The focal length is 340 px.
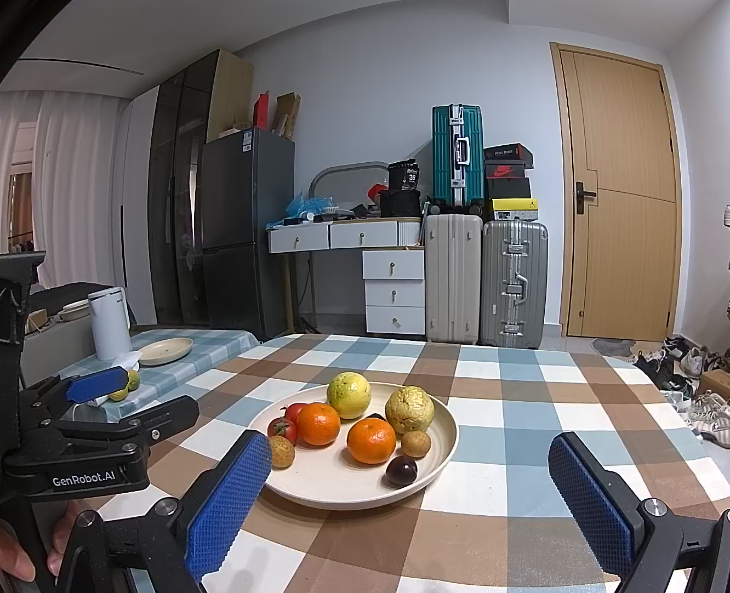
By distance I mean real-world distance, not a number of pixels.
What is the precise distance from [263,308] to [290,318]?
25.1 centimetres

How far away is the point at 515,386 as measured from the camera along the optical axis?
39.8 centimetres

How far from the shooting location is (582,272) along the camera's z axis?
189.1cm

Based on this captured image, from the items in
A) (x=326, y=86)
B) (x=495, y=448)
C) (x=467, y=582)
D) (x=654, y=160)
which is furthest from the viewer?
(x=326, y=86)

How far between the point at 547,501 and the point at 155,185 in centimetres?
322.2

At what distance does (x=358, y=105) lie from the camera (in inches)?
86.76

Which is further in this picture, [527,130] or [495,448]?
[527,130]

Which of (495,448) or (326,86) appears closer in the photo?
(495,448)

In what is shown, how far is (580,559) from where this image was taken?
12.9cm

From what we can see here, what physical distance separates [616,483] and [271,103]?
3035 millimetres

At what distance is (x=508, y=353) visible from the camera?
0.521m

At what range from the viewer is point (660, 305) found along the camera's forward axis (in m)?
1.696

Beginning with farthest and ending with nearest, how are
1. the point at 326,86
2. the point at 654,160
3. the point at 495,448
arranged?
the point at 326,86
the point at 654,160
the point at 495,448

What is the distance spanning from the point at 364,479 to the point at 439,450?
0.238 feet

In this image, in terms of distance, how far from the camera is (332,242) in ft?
6.225

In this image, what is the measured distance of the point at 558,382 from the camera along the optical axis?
1.295 feet

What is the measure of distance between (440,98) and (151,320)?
302.1cm

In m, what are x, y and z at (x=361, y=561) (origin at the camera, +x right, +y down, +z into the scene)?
(-0.008, 0.163, 0.163)

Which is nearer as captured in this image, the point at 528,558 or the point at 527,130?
the point at 528,558

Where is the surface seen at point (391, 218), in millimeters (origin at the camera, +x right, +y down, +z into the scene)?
(138, -427, 1813)

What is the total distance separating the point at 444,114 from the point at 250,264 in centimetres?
146.0

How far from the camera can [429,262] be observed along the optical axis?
5.726 ft

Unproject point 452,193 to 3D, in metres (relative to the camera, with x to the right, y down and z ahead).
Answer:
(0.448, -0.557, 1.696)
